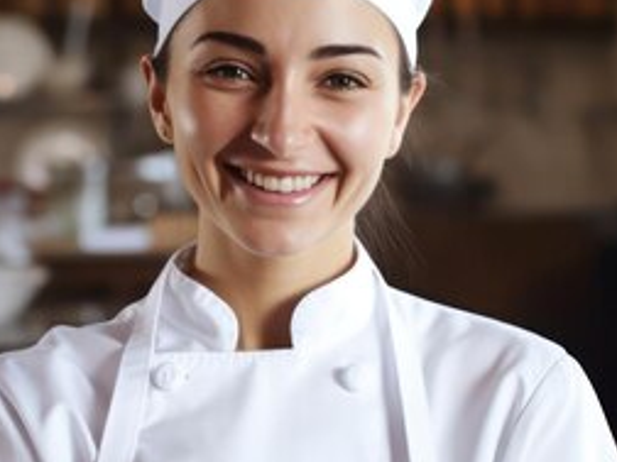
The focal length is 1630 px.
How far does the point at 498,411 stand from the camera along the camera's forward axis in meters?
1.39

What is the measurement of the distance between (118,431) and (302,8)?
0.38m

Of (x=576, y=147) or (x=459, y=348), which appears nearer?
(x=459, y=348)

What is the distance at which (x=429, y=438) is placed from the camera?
54.5 inches

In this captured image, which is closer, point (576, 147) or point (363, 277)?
point (363, 277)

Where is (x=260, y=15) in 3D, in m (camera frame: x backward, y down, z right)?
(-1.32, -0.18, -0.04)

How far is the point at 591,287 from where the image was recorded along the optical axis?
7403 millimetres

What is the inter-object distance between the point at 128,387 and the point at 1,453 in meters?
0.12

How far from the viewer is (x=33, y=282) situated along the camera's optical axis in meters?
3.30

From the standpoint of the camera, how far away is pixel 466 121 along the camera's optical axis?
8.17 meters

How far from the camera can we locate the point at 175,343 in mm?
1427

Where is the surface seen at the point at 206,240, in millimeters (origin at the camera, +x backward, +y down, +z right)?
(-1451, 9, -91)

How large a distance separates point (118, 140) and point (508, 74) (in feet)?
6.53

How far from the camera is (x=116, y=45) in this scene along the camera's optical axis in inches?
313

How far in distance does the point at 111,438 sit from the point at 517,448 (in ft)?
1.12

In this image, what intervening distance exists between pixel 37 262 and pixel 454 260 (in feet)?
11.4

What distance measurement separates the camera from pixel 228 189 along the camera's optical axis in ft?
4.41

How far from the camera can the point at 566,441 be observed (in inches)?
55.1

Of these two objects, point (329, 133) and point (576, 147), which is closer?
point (329, 133)

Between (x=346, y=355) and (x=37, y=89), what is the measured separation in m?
6.16

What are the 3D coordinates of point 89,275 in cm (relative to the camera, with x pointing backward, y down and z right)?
(-417, 11, -56)
